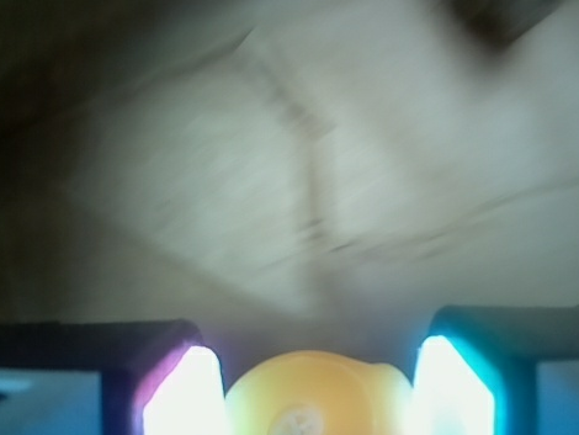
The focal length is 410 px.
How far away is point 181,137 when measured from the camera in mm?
115

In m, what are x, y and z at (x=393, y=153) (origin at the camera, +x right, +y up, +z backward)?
(0.027, 0.017, -0.105)

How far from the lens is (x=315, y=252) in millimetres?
107

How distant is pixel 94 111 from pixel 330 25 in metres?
0.073

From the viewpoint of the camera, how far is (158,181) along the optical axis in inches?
4.54

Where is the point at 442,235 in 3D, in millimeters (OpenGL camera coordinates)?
(39, -5, -102)

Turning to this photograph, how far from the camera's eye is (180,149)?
0.115m

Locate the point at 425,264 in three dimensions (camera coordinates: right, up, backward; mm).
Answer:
(34, -12, -102)

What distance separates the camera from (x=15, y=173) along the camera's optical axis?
0.399 feet

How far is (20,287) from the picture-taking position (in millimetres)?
121

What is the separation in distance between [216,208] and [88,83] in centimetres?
5.4

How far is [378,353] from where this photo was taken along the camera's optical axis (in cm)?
10.3

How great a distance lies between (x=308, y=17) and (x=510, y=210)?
0.074 metres

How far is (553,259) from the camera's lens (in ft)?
0.318

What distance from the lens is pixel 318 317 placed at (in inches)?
4.17

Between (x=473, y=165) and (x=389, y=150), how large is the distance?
22 mm

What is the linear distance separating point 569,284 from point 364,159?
6.0 cm

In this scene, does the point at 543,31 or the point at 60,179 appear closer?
the point at 543,31

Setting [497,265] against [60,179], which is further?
[60,179]

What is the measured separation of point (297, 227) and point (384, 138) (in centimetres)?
3.3
